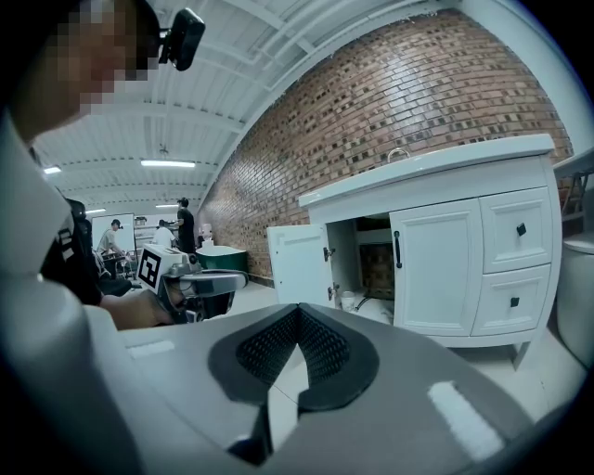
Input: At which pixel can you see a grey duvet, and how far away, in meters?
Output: This image doesn't seem to have a grey duvet in it.
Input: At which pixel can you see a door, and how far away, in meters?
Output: (x=299, y=264), 0.480 metres
